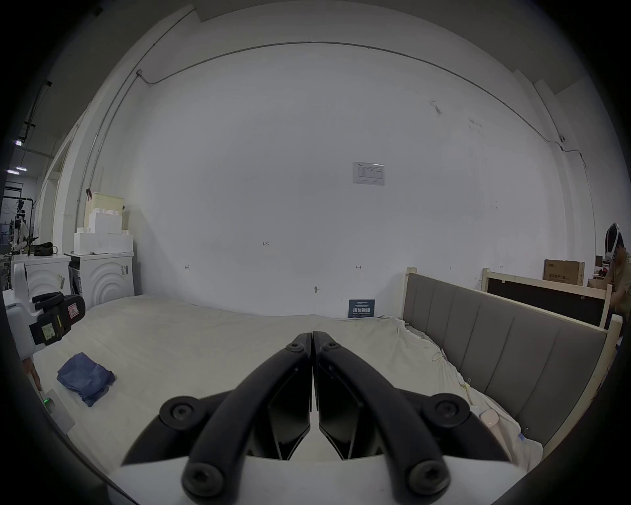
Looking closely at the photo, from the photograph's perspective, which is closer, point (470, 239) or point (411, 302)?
point (411, 302)

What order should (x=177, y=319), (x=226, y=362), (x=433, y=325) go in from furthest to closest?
(x=177, y=319)
(x=433, y=325)
(x=226, y=362)

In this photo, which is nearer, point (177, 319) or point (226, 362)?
point (226, 362)

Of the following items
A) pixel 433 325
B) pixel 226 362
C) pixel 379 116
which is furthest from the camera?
pixel 379 116

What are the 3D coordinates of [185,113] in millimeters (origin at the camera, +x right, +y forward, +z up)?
(-1256, 1168, 1340)

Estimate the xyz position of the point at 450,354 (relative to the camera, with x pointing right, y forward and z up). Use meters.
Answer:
(0.533, 0.540, -0.404)

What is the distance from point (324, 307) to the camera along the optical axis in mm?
1198

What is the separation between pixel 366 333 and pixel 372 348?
16.3cm

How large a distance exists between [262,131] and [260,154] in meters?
0.201

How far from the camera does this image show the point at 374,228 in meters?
1.182

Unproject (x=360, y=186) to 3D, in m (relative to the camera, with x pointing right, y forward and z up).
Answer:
(0.298, 1.175, 0.446)

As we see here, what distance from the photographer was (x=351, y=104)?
3.771 ft

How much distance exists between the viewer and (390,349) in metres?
0.697

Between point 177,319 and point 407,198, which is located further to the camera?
point 407,198

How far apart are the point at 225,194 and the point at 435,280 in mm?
1398

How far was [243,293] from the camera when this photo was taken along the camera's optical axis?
120.1 cm

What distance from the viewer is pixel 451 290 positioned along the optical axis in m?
0.641

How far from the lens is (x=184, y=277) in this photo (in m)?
1.207

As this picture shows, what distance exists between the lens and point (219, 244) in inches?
47.15

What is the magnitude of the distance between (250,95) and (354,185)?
1.213 metres

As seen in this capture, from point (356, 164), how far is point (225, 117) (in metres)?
1.147

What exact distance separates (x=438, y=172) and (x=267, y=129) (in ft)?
4.416

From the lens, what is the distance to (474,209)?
1152 millimetres
